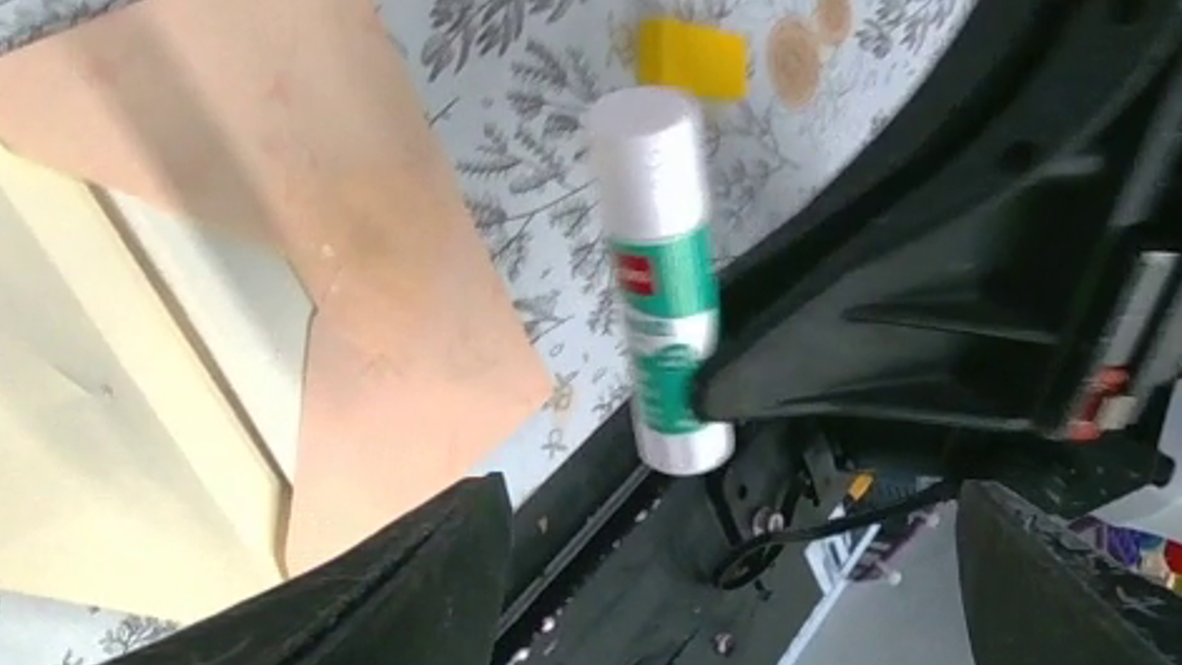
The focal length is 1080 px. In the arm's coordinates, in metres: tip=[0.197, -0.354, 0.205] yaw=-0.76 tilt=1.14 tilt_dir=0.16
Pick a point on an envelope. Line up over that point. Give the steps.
Envelope: pixel (214, 357)
Where the gripper would land: (125, 413)
Offset right in the picture ≈ 0.024 m
Offset up in the picture ≈ 0.013 m
Picture right, in the arm's axes = (cos(yaw), sin(yaw)) = (cos(-0.76), sin(-0.76)) = (0.725, -0.689)
Picture up, in the arm's axes = (-sin(yaw), cos(yaw)) = (0.689, 0.725)
Move = offset right × picture right + offset up × picture up = 0.024 × (0.725, -0.689) + 0.013 × (0.689, 0.725) = (0.026, -0.007) m
Target = tip + move = (0.197, -0.354) + (0.026, -0.007) = (0.223, -0.361) m
Length of the move = √(0.026² + (-0.007)²) = 0.027 m
Lined up before the move (within 0.02 m)? 0.027 ≥ 0.02, so no
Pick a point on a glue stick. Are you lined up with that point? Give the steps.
Glue stick: pixel (643, 119)
Where the gripper would land: (125, 413)
Offset right in the picture ≈ 0.023 m
Offset up in the picture ≈ 0.060 m
Picture right, in the arm's axes = (cos(yaw), sin(yaw)) = (cos(-0.76), sin(-0.76)) = (0.725, -0.689)
Picture up, in the arm's axes = (-sin(yaw), cos(yaw)) = (0.689, 0.725)
Move = offset right × picture right + offset up × picture up = 0.023 × (0.725, -0.689) + 0.060 × (0.689, 0.725) = (0.058, 0.028) m
Target = tip + move = (0.197, -0.354) + (0.058, 0.028) = (0.255, -0.326) m
Length of the move = √(0.058² + 0.028²) = 0.064 m
Lined up (within 0.02 m)? 0.064 ≥ 0.02, so no
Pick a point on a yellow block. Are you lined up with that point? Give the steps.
Yellow block: pixel (693, 56)
Where the gripper would land: (125, 413)
Offset right in the picture ≈ 0.203 m
Offset up in the picture ≈ 0.120 m
Picture right, in the arm's axes = (cos(yaw), sin(yaw)) = (cos(-0.76), sin(-0.76)) = (0.725, -0.689)
Picture up, in the arm's axes = (-sin(yaw), cos(yaw)) = (0.689, 0.725)
Move = offset right × picture right + offset up × picture up = 0.203 × (0.725, -0.689) + 0.120 × (0.689, 0.725) = (0.230, -0.053) m
Target = tip + move = (0.197, -0.354) + (0.230, -0.053) = (0.427, -0.407) m
Length of the move = √(0.230² + (-0.053)²) = 0.236 m
Lined up (within 0.02 m)? 0.236 ≥ 0.02, so no
